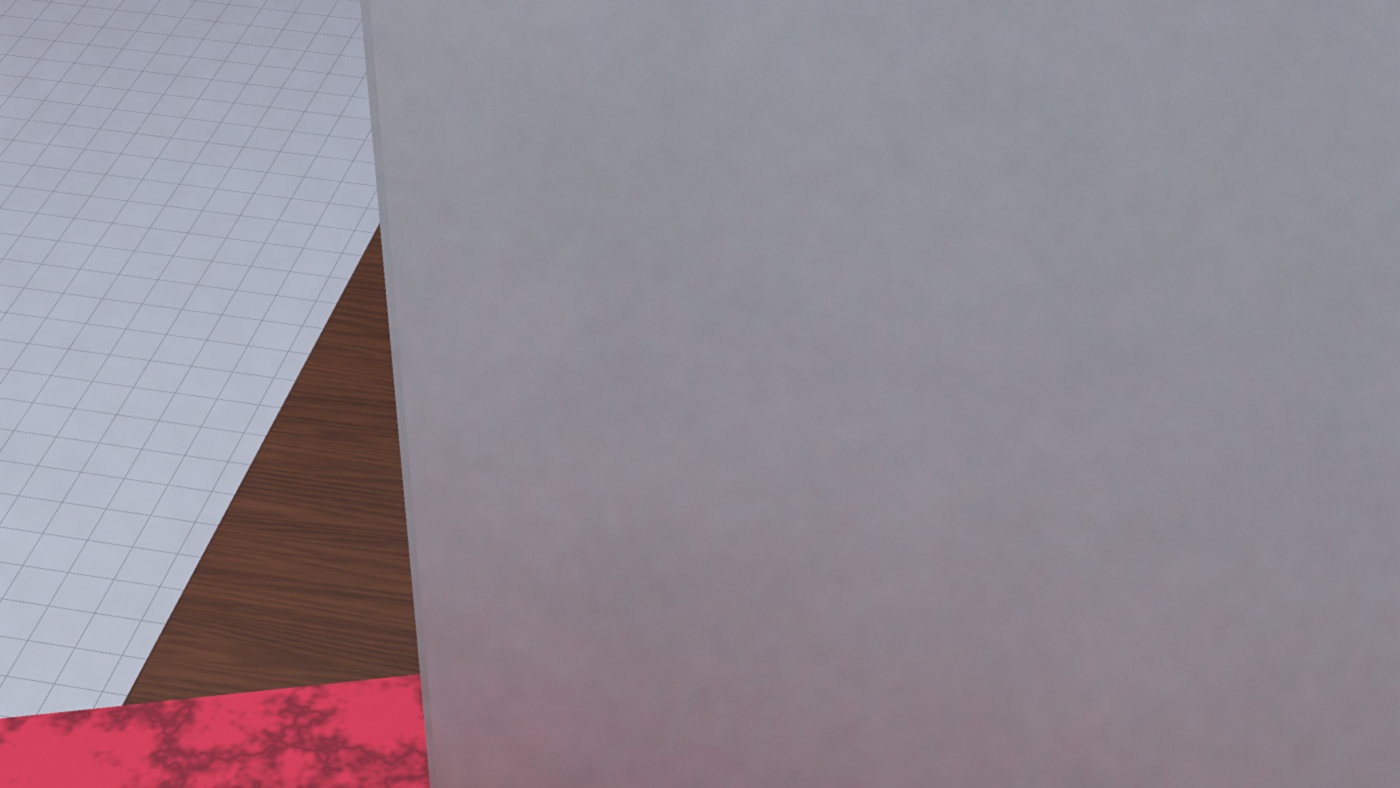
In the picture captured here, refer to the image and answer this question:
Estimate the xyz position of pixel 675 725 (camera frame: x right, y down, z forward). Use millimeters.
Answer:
(-8, 106, 715)

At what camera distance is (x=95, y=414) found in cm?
194.4

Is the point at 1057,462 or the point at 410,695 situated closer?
the point at 1057,462

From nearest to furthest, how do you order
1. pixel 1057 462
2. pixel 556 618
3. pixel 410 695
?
pixel 1057 462, pixel 556 618, pixel 410 695

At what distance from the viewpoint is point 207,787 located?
0.806 m

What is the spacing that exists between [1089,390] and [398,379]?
0.643 ft

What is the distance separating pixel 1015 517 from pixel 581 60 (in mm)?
184

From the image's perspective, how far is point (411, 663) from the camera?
85.6cm

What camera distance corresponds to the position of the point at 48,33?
2.438 m

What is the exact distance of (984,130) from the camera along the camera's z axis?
56.0cm

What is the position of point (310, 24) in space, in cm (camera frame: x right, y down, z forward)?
(-42.8, -40.6, 246.3)

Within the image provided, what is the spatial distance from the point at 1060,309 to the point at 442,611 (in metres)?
0.224

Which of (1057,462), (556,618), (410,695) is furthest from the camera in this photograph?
(410,695)

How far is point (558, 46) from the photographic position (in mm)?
563

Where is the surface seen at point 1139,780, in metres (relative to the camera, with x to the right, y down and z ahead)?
(0.137, 0.120, 0.699)

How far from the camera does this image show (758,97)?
56.4cm

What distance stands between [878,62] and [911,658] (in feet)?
0.680

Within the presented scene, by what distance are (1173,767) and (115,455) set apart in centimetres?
137.1

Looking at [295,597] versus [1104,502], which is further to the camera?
[295,597]

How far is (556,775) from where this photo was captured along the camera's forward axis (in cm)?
73.9

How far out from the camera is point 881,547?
65.3 centimetres

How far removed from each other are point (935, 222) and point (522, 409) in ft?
0.447
